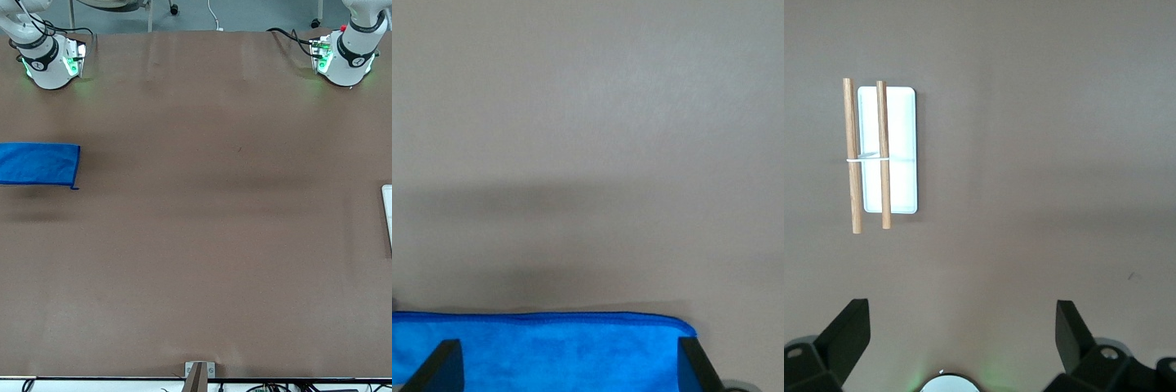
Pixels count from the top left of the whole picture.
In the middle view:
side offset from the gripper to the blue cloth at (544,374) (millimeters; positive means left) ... 36
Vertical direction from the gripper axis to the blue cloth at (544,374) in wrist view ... down
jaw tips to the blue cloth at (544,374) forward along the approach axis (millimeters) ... 184
